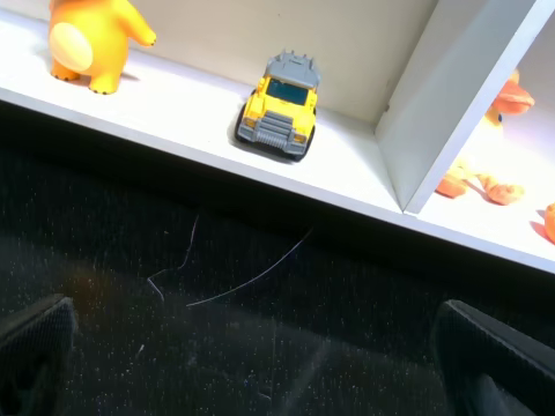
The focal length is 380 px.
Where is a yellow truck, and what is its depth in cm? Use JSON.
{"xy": [276, 123], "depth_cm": 29.1}
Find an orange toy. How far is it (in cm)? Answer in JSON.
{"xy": [94, 24], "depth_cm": 30.3}
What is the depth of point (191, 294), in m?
0.299
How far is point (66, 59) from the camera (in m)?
0.320
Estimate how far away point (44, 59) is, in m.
0.370
